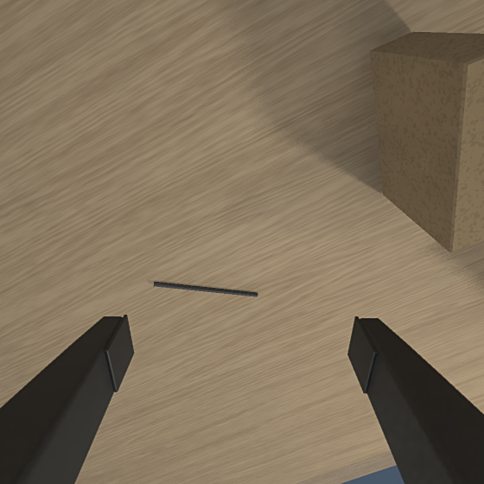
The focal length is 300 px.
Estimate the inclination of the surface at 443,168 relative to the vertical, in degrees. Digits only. 0
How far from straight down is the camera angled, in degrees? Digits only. 36
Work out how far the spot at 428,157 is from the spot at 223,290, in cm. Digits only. 15.1
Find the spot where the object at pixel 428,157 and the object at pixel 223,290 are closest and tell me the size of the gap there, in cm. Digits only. 11.2
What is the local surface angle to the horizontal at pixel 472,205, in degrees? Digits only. 0
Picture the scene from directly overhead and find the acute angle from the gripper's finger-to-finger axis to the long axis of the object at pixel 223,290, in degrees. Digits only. 16
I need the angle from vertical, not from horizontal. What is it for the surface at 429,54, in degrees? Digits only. 0
